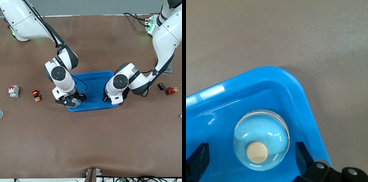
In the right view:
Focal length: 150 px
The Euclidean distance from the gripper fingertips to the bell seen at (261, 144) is 3cm.
